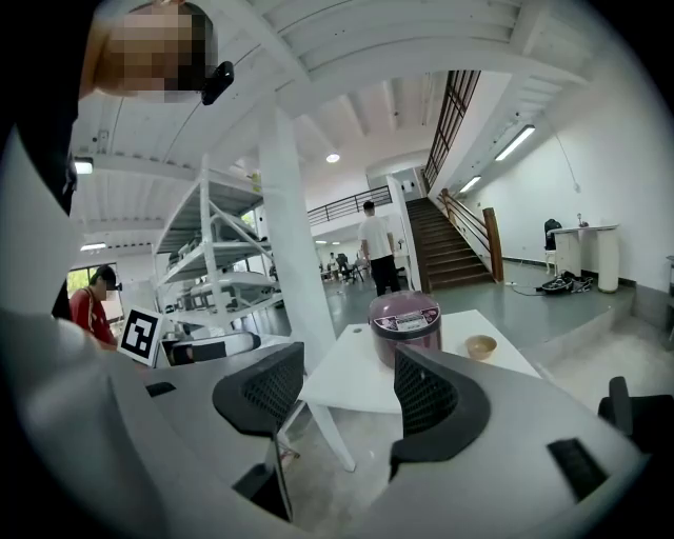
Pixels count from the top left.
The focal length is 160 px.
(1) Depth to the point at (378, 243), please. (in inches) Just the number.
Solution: 92.2
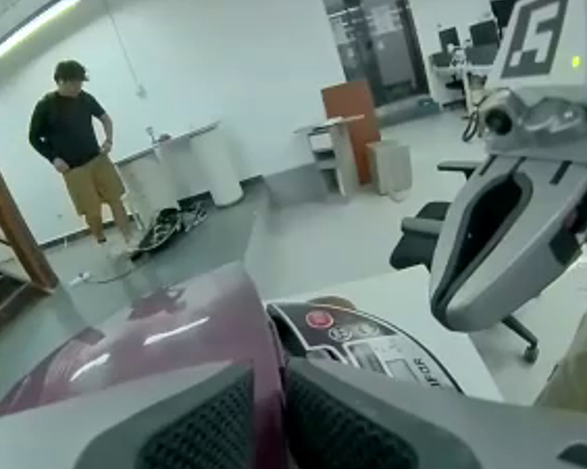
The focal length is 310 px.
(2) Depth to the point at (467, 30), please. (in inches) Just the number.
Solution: 167.0
